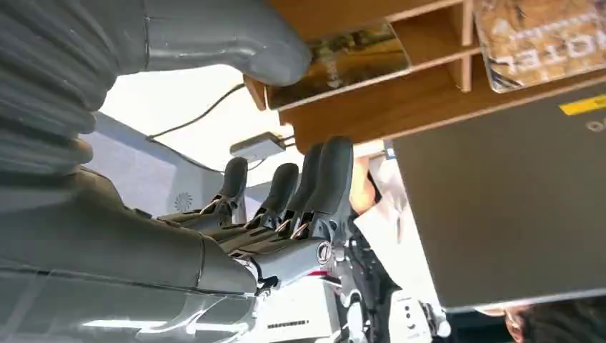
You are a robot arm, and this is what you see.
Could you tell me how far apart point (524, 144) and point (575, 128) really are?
3.8 cm.
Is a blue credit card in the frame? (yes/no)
No.
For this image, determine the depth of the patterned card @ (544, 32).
12.7 cm.
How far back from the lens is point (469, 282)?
22.1 cm.
